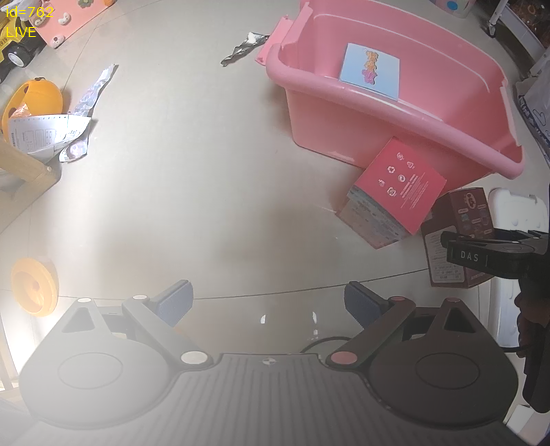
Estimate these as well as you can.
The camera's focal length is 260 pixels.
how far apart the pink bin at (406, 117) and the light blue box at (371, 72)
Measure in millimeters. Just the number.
120
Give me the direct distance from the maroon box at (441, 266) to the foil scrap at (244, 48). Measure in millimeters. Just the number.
460
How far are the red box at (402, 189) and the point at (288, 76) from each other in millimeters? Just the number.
135
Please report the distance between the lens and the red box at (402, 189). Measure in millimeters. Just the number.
199
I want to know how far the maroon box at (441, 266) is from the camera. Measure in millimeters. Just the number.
259
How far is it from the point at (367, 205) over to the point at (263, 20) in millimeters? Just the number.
452
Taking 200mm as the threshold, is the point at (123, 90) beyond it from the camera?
Yes
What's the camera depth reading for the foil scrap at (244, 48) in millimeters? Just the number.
376
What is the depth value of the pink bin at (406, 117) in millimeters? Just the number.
166
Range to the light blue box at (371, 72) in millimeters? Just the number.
242
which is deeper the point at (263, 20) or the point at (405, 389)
point at (263, 20)
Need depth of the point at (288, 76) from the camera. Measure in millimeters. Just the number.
181
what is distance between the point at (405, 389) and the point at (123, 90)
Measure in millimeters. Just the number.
557
